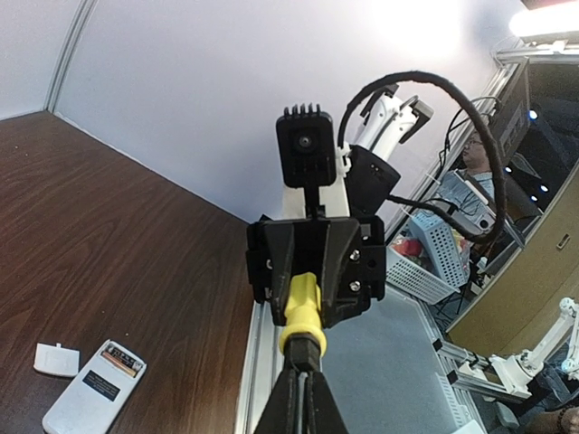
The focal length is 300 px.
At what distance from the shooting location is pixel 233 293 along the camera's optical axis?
49.3 centimetres

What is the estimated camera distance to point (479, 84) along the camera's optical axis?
0.628m

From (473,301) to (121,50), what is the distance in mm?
3165

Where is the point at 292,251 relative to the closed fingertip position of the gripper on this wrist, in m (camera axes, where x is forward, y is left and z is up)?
(0.082, 0.004, 0.038)

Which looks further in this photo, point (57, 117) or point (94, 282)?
point (57, 117)

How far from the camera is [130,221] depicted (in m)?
0.483

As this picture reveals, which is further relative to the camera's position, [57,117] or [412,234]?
[412,234]

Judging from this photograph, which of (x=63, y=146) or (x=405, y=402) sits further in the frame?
(x=63, y=146)

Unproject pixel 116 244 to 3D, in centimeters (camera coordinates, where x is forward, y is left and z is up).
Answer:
(41.9, 28.2, -2.9)

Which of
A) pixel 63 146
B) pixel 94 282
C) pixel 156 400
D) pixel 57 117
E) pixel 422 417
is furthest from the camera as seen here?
pixel 57 117

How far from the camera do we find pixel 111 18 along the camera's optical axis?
561mm

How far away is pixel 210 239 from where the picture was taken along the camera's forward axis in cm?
58.5

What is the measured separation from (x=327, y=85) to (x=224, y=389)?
0.631m

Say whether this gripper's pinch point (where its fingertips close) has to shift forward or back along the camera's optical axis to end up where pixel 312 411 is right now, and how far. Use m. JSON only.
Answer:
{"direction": "back", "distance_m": 0.025}

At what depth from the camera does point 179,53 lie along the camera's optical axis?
0.613 m

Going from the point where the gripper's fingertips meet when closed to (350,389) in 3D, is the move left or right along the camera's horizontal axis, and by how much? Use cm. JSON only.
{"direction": "right", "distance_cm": 8.4}

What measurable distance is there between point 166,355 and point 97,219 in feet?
0.876

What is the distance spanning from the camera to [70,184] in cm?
45.2

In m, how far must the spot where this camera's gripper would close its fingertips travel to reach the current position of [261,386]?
0.316

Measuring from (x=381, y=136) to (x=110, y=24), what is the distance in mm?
741

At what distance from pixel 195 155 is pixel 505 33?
875 millimetres

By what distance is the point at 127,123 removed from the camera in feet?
2.217

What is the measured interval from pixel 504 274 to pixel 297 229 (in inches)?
115.87

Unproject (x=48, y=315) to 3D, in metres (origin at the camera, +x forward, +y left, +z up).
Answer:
(0.259, 0.285, -0.102)

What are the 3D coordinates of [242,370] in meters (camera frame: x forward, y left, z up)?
(0.370, 0.073, -0.191)

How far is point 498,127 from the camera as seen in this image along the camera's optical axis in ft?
1.883

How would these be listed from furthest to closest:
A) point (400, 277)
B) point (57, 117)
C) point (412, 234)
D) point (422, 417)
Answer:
point (412, 234)
point (400, 277)
point (57, 117)
point (422, 417)
